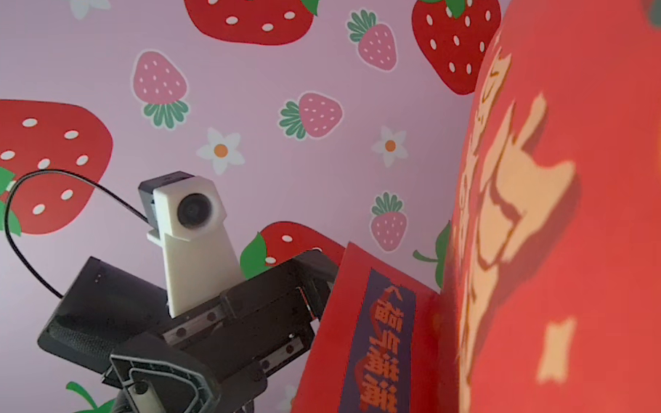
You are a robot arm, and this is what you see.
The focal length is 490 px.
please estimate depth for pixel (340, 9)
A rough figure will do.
79 cm from the camera.
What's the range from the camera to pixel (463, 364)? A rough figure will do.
12 cm or so.
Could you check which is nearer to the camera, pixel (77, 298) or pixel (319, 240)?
Pixel (77, 298) is in front.
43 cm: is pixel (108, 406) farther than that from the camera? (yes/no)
Yes
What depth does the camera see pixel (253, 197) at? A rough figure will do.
About 81 cm.
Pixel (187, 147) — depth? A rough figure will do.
I'd say 79 cm.
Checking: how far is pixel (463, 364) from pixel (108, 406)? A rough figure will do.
roughly 82 cm
